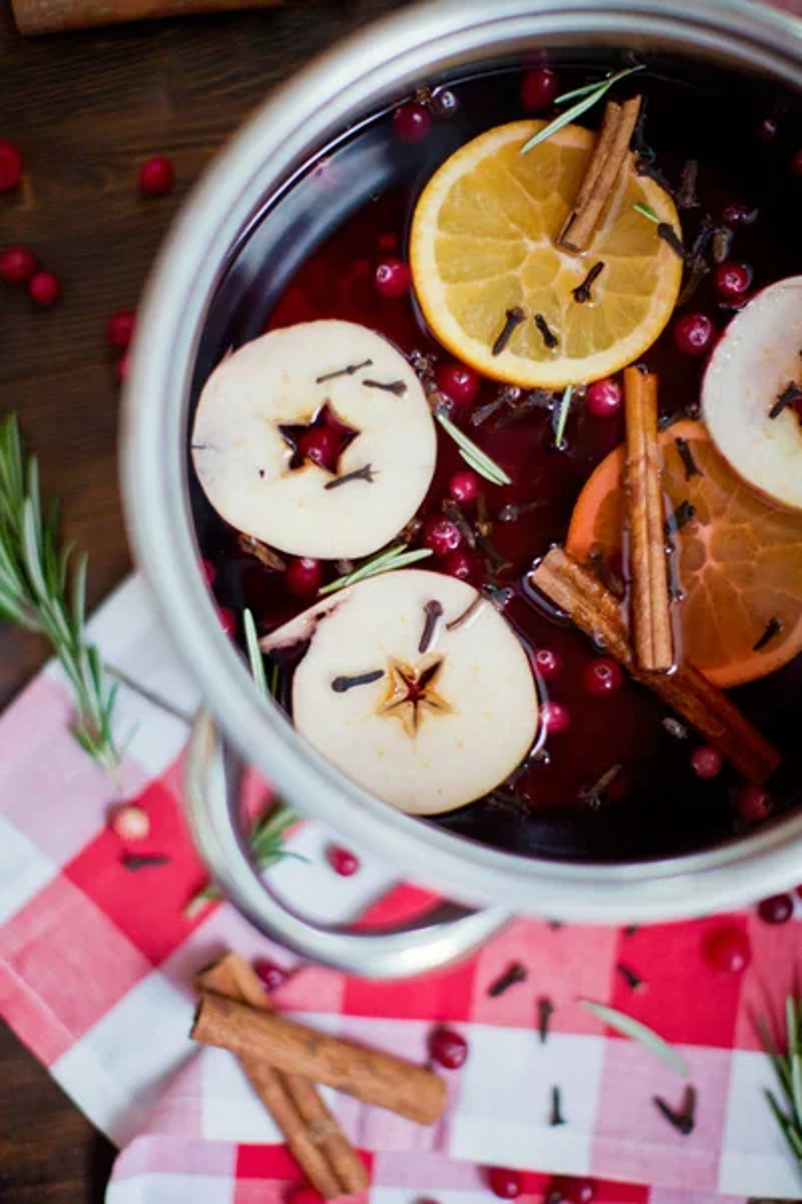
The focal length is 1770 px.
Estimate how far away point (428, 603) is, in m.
0.49
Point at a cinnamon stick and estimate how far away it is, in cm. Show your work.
Position in the image: (648, 524)
Edges: (636, 368), (656, 669)
Span in the image = √((656 − 636)² + (669 − 368)²) = 302 px
Physical span ≈ 8.4 cm
Distance from the camera = focal length × physical span ÷ span in the image = 1770 × 8.4 ÷ 302 = 49.2 cm
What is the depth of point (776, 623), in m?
0.50
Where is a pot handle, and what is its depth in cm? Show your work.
Position in the image: (279, 916)
Edges: (187, 799), (436, 968)
Span in the image = √((436 − 187)² + (968 − 799)²) = 301 px
Physical span ≈ 8.4 cm
Distance from the camera = focal length × physical span ÷ span in the image = 1770 × 8.4 ÷ 301 = 49.4 cm
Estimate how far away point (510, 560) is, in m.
0.50
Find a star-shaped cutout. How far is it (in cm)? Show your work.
Position in the image: (414, 693)
Edges: (408, 735), (424, 657)
Span in the image = √((424 − 408)² + (735 − 657)²) = 80 px
Physical span ≈ 2.2 cm
Distance from the camera = focal length × physical span ÷ span in the image = 1770 × 2.2 ÷ 80 = 48.7 cm
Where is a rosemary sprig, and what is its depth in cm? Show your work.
Position in the image: (578, 107)
Edges: (522, 149), (642, 65)
Span in the image = √((642 − 522)² + (149 − 65)²) = 146 px
Physical span ≈ 4.1 cm
Distance from the camera = focal length × physical span ÷ span in the image = 1770 × 4.1 ÷ 146 = 49.7 cm
